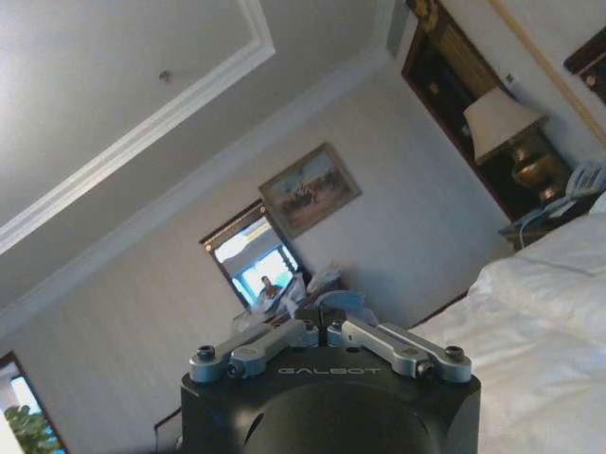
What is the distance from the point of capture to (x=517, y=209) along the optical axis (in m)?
3.226

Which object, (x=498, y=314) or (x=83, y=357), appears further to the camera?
(x=83, y=357)

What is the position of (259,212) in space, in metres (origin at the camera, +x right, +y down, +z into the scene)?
(-0.375, -0.171, 3.618)

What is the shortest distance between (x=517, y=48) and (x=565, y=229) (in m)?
1.225

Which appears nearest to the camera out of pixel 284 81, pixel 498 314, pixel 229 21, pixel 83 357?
pixel 498 314

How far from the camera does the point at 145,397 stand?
369.8 centimetres

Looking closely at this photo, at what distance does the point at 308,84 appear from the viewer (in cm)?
351.0

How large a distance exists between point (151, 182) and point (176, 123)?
790 millimetres

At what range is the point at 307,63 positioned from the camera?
3.143 metres

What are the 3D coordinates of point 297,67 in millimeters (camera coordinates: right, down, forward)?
(-5, -1370, 3106)

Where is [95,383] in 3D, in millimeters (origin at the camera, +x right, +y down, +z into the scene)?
(-2087, 1582, 3766)

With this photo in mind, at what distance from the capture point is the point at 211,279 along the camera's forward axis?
12.075 ft

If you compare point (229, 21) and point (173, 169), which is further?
point (173, 169)

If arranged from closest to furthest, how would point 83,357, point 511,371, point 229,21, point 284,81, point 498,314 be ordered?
point 511,371
point 498,314
point 229,21
point 284,81
point 83,357

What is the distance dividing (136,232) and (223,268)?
39.32 inches

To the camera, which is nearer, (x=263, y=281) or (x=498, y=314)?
(x=498, y=314)

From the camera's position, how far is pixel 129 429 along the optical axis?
3.697 meters

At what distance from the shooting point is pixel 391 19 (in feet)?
9.940

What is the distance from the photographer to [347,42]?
3223mm

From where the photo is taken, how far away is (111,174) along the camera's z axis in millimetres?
2785

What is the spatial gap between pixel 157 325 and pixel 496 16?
371.6 centimetres

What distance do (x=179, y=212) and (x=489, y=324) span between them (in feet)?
10.487

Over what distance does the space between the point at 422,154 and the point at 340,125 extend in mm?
838
